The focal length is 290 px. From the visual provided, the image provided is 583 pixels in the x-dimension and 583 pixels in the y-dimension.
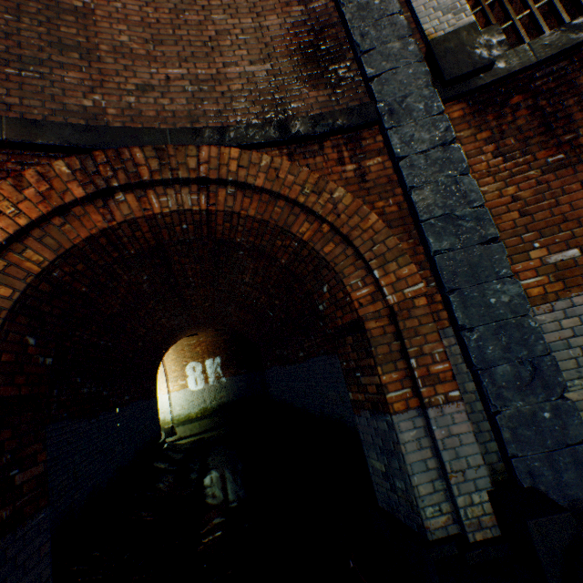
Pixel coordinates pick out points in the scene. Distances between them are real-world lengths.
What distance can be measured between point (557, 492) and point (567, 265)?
206 cm

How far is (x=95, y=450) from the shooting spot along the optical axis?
545 centimetres

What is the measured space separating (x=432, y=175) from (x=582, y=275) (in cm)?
175

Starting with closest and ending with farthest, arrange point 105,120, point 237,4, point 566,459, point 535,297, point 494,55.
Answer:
point 566,459, point 535,297, point 105,120, point 494,55, point 237,4

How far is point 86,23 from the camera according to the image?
11.2ft

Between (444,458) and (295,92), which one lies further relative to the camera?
(295,92)

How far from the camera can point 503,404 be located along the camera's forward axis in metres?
2.62

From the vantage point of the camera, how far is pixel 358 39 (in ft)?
11.8

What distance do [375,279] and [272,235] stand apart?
1314mm

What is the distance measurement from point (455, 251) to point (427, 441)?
188 cm

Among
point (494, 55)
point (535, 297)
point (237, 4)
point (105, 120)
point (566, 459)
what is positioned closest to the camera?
point (566, 459)

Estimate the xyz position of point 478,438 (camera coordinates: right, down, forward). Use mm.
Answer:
(1770, 1391, 2756)

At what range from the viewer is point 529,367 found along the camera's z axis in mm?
2652

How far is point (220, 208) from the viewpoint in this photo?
3219 mm

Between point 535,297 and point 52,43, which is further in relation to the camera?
point 52,43

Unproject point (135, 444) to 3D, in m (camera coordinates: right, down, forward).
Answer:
(-4.24, 4.14, 7.92)

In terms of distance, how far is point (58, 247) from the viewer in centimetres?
263

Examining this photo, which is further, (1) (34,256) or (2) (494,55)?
(2) (494,55)

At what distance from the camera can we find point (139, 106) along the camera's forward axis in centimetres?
330

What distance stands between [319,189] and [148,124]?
6.75 ft

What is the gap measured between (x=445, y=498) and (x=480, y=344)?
4.79 ft

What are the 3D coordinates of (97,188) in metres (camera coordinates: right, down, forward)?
(-1.84, -0.98, 2.78)

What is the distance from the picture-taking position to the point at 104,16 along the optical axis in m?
3.52
